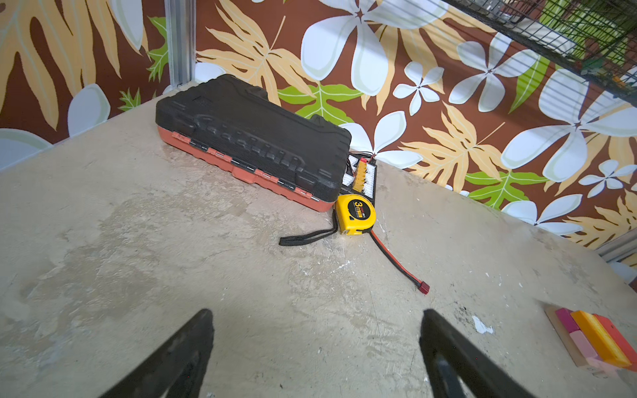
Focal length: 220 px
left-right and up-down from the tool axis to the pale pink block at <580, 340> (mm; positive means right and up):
367, -218
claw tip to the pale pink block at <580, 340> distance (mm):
445
